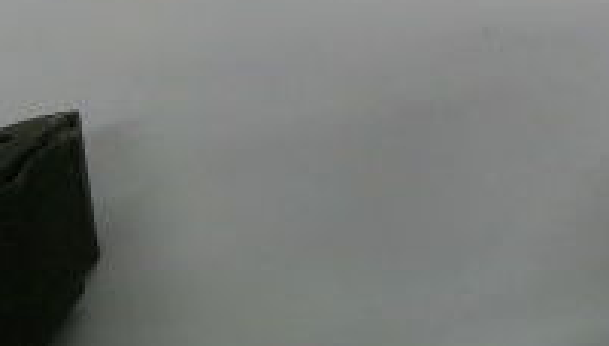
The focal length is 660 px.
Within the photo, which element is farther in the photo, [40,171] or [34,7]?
[34,7]

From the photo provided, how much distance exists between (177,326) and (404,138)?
46mm

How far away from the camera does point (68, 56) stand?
0.120 meters

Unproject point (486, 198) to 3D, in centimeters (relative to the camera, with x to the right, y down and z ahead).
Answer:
(2.9, 0.4, 10.6)

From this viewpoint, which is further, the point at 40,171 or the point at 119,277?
the point at 119,277

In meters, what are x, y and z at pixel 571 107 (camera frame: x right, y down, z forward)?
(0.046, -0.011, 0.109)

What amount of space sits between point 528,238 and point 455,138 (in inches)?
0.78

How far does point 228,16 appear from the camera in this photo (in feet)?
0.395

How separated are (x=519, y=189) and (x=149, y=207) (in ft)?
0.197

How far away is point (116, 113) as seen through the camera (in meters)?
0.115

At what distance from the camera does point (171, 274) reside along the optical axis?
106mm

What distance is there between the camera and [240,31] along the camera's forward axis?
0.390 ft

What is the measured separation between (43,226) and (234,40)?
0.052m

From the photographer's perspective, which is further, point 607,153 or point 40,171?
point 607,153

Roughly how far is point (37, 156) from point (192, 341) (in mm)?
39

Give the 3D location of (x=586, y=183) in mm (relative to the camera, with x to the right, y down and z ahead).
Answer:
(46, 2, 105)

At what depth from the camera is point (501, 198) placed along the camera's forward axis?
0.106 m

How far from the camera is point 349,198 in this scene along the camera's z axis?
10.8 centimetres

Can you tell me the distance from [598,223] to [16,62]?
0.340ft

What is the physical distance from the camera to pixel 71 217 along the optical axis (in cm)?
8.6

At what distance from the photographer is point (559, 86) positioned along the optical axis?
11.1cm
